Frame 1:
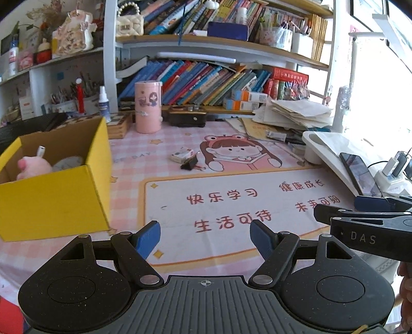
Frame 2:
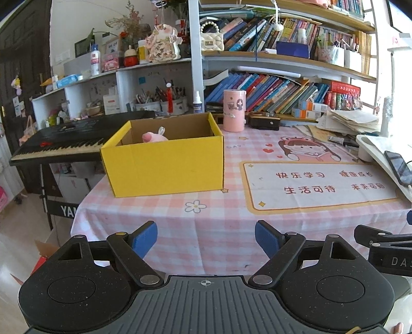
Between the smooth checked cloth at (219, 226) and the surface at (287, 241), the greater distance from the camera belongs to the smooth checked cloth at (219, 226).
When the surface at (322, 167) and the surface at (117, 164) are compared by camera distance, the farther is the surface at (322, 167).
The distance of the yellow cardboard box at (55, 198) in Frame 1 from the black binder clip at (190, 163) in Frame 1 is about 27.2cm.
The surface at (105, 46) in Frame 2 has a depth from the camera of 84.5cm.
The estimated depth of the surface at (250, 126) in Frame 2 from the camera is 76.6cm.
